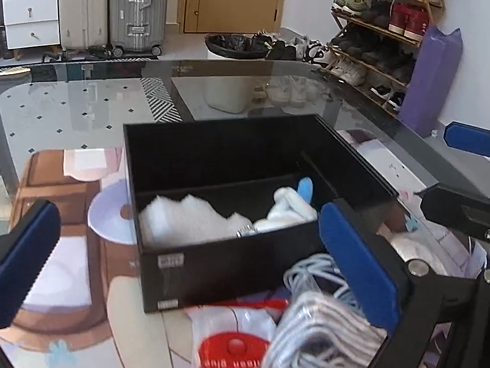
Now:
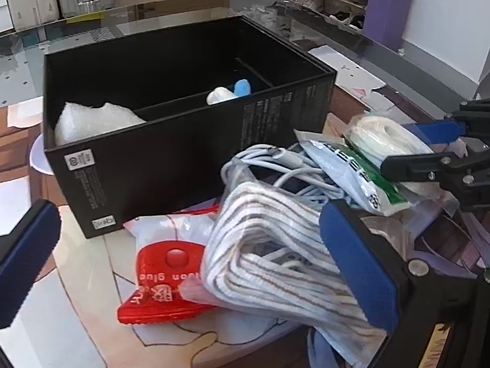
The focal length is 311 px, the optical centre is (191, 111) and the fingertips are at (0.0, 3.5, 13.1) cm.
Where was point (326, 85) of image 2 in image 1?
[387, 206]
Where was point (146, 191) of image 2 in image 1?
[214, 283]
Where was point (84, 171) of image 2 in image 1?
[170, 269]
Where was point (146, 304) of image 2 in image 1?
out of view
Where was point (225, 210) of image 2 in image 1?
[291, 317]
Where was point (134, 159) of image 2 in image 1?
[214, 260]
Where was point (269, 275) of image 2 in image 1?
out of view
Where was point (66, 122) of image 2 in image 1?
[156, 216]
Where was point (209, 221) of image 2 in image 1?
[267, 317]
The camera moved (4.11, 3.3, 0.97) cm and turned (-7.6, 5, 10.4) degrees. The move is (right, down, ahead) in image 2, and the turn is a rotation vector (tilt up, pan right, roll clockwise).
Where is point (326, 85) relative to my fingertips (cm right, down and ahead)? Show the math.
In image 1: (387, 206)
Lens distortion: too large to triangulate
Depth by eye ≈ 18.4 cm
Right of the camera ≈ 8.6 cm
Down from the camera ≈ -1.7 cm
From the fingertips = (right, down, depth) - fingertips = (8.6, -1.7, 18.4) - (0.0, 3.5, 13.1) = (8.6, -5.2, 5.3) cm
Between the fingers? no
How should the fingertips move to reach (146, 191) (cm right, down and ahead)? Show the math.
In image 1: (214, 283)
Lens distortion: too large to triangulate
Depth by eye ≈ 16.7 cm
Right of the camera = (x - centre x) * depth / focal length = (146 - 191) * 16.7 / 311 = -2.4 cm
Down from the camera = (y - centre y) * depth / focal length = (191 - 111) * 16.7 / 311 = 4.3 cm
From the fingertips = (right, down, depth) - fingertips = (-2.4, 4.3, 16.7) - (0.0, 3.5, 13.1) = (-2.4, 0.8, 3.6) cm
Between the fingers? no
